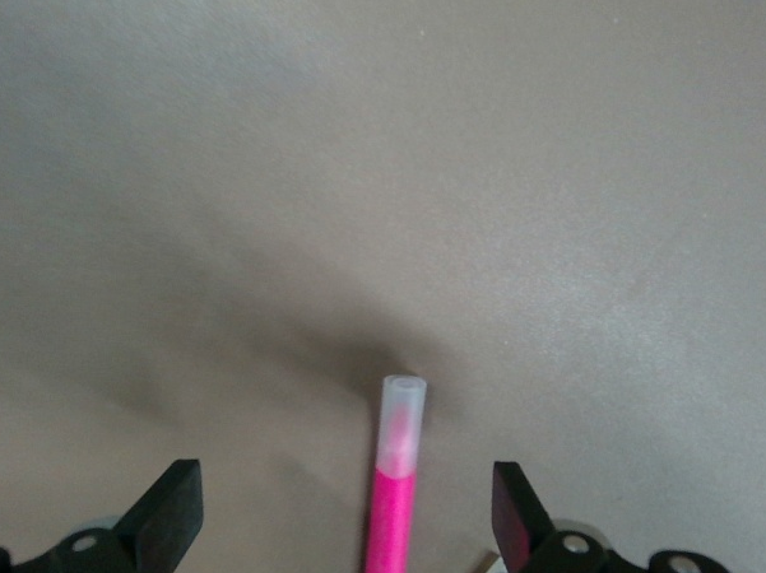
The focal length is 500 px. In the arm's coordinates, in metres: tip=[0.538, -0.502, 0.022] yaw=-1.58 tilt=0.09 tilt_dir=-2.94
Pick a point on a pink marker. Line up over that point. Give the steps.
Pink marker: at (391, 517)
Going straight down, the gripper lands at: (351, 455)
Offset right in the picture ≈ 0.015 m
Offset up in the picture ≈ -0.023 m
Picture right, in the arm's axes = (cos(yaw), sin(yaw)) = (cos(-1.58), sin(-1.58)) = (-0.009, -1.000)
Picture up, in the arm's axes = (-sin(yaw), cos(yaw)) = (1.000, -0.009)
Move = offset right × picture right + offset up × picture up = 0.015 × (-0.009, -1.000) + (-0.023) × (1.000, -0.009) = (-0.023, -0.015) m
New position = tip + move = (0.538, -0.502) + (-0.023, -0.015) = (0.515, -0.517) m
Distance to move = √((-0.023)² + (-0.015)²) = 0.027 m
Lined up already (within 0.02 m)? 0.027 ≥ 0.02, so no
